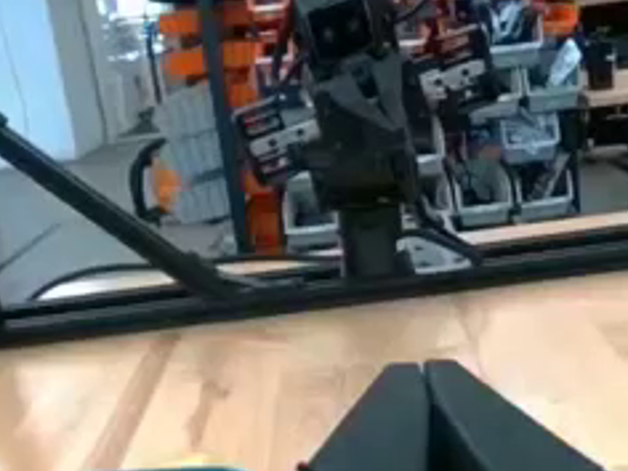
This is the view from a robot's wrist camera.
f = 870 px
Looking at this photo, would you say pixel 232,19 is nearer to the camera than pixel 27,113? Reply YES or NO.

YES

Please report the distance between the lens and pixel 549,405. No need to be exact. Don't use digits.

Fifty-two centimetres

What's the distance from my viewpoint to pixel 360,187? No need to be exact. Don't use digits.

Seventy-three centimetres

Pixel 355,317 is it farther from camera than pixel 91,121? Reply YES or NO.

NO

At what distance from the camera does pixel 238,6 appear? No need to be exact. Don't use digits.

Two hundred thirty-three centimetres

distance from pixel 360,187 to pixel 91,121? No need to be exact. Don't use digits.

Four hundred fifty-eight centimetres

